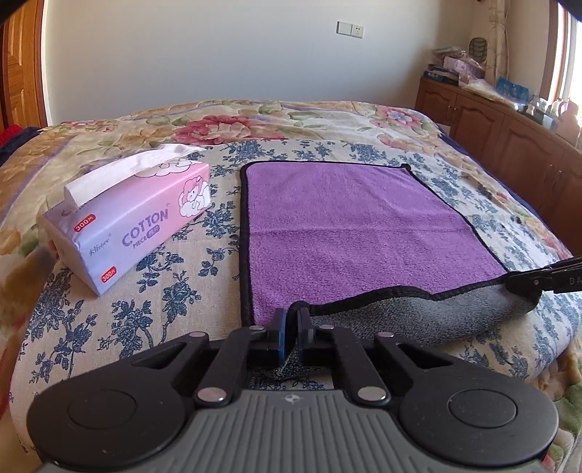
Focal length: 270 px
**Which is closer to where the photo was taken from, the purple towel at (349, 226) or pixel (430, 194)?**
the purple towel at (349, 226)

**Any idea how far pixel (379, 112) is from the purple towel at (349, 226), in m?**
0.793 meters

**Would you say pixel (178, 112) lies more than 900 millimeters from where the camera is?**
no

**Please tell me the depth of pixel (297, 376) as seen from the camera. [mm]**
146 millimeters

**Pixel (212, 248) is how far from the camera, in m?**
0.236 meters

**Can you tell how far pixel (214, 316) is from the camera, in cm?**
18.0 centimeters

